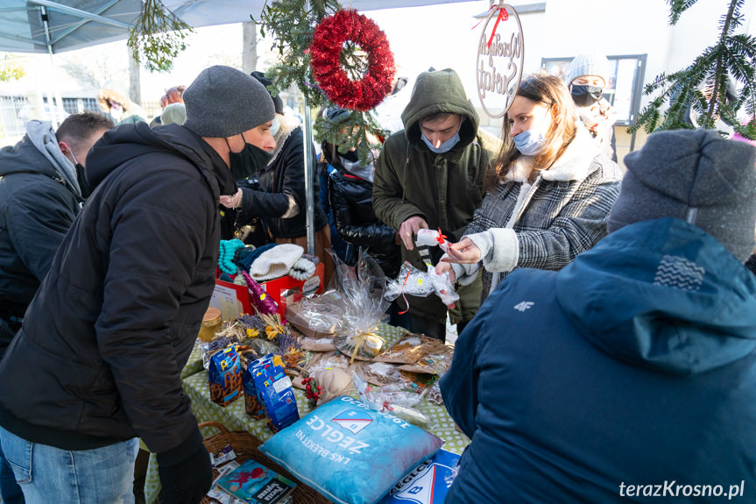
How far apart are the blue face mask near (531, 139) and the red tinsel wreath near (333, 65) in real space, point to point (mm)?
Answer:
About 622 millimeters apart.
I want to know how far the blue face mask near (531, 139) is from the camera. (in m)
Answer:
Looks like 1.629 meters.
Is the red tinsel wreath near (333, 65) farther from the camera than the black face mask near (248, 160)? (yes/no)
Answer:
Yes
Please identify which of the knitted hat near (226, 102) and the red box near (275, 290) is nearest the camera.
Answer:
I'd say the knitted hat.
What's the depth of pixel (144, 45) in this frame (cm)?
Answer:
It's roughly 179.1 centimeters from the lens.
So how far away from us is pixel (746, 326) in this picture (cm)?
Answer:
I'd estimate 76.4 centimeters.
